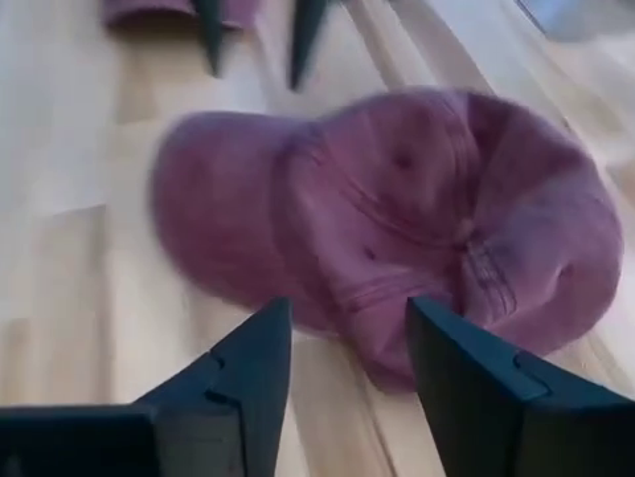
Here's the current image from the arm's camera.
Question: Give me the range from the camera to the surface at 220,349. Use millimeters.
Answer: 75mm.

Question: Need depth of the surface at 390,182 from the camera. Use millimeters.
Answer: 249mm.

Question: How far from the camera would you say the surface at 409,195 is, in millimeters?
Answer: 250mm.

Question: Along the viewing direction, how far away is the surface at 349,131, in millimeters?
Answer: 244mm.

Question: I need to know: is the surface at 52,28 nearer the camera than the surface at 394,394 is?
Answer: No.

